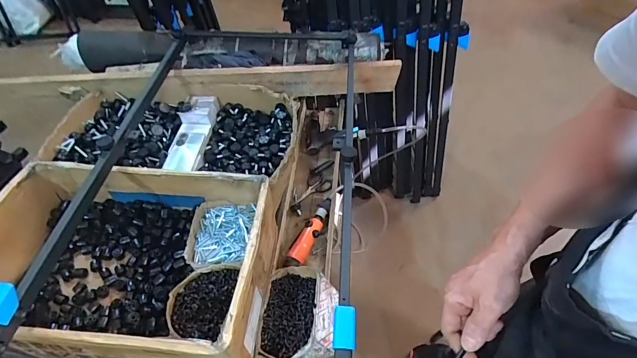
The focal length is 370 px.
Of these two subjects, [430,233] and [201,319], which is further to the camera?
[430,233]

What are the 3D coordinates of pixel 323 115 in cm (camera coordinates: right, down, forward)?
(1.5, -20.9, 119.9)

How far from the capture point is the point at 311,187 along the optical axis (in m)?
1.004

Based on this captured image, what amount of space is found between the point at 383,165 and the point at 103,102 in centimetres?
112.6

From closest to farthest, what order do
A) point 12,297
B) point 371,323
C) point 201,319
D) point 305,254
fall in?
1. point 12,297
2. point 201,319
3. point 305,254
4. point 371,323

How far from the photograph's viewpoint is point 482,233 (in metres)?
1.662

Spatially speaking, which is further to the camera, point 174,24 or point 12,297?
point 174,24

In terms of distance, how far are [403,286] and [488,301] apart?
1169 millimetres

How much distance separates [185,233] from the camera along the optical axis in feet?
2.703

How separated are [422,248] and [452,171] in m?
0.401

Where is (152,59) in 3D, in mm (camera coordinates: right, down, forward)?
(-519, -375, 1144)

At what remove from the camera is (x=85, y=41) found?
1159mm

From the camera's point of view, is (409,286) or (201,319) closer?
(201,319)

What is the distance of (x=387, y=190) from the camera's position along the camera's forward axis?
182.8 cm

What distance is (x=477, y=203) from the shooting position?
1.710 metres

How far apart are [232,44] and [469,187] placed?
1240 millimetres

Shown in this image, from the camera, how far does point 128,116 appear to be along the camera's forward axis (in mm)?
1034

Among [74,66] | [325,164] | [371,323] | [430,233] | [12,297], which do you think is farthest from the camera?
[430,233]

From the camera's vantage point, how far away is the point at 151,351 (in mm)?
536

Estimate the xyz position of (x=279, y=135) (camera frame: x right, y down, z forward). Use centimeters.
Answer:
(-10.2, -11.3, 95.8)

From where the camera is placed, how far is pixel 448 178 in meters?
1.722

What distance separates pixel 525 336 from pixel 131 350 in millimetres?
559

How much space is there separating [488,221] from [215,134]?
1.303 metres
